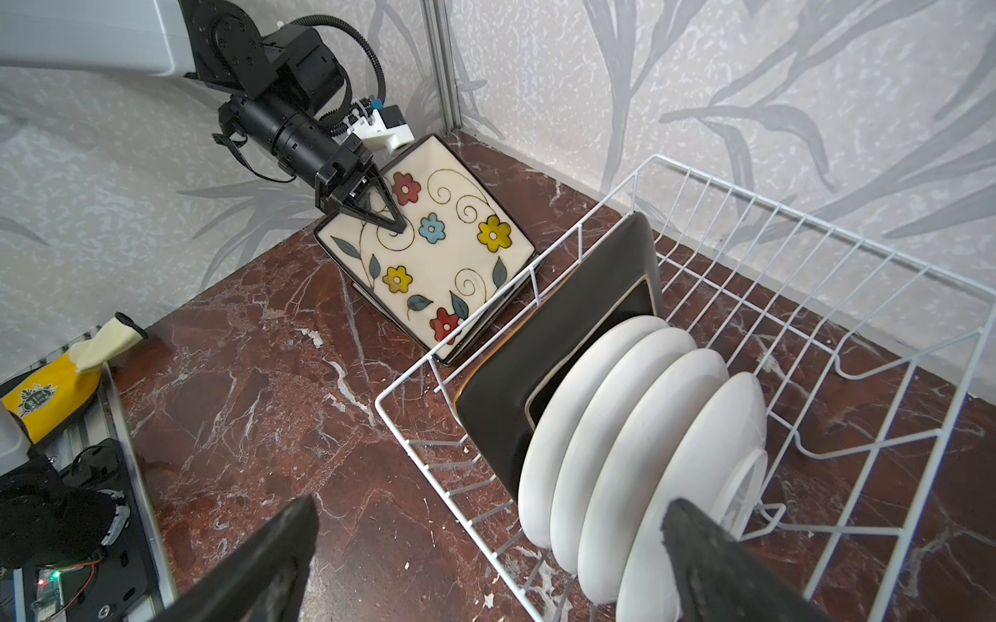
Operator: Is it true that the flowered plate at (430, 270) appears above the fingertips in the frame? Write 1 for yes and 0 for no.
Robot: 1
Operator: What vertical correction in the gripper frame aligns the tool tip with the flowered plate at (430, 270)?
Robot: down 7.1 cm
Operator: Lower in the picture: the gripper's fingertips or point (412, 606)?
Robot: point (412, 606)
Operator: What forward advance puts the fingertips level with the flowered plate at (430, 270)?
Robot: 36.8 cm
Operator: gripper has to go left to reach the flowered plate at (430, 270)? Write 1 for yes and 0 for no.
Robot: 1
